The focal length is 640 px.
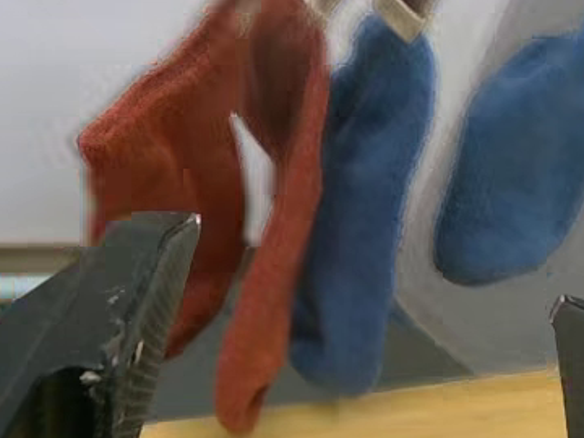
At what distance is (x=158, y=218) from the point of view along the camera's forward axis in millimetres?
92

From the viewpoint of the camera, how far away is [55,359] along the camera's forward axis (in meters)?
0.063

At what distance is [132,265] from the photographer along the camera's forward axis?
0.253 feet

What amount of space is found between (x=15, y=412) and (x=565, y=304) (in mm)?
81

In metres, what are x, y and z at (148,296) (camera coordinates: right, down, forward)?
(-0.016, 0.009, 0.074)

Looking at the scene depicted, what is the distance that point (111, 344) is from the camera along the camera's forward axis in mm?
65

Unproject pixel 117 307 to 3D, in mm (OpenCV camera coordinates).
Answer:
(-19, 10, 70)

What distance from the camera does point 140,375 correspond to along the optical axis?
7.3 cm

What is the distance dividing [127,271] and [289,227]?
181 millimetres

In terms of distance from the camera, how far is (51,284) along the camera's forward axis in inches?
2.92

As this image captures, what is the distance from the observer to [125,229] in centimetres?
8.5

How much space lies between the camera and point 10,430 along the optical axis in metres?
0.058

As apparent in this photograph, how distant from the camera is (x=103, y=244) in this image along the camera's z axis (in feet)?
0.268

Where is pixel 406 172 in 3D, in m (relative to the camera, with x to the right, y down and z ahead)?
(0.053, -0.021, 0.299)

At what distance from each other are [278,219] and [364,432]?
11.7 cm
